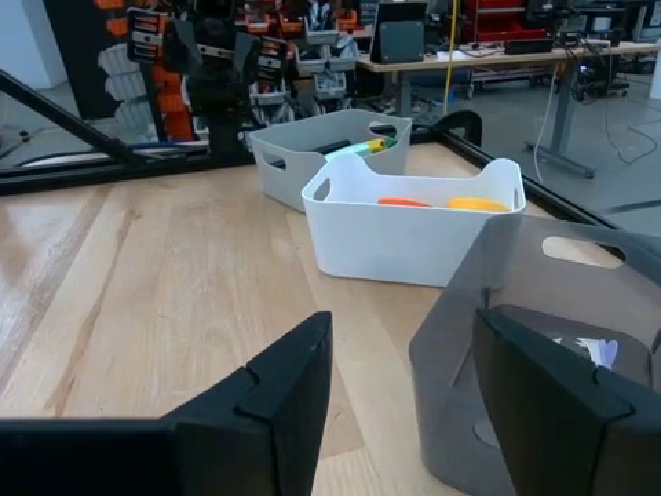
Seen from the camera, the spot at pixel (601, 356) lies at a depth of 27.6 centimetres.
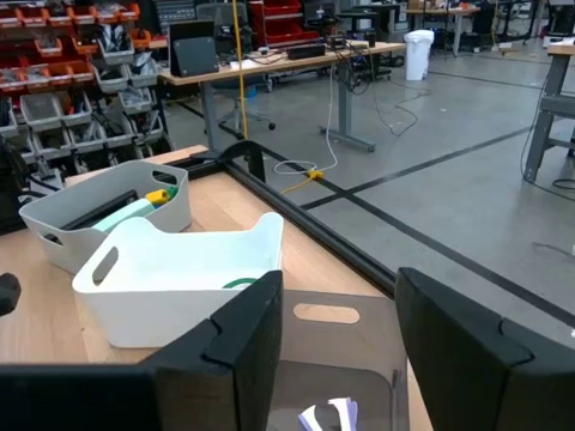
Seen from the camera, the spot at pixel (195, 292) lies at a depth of 34.7 centimetres.
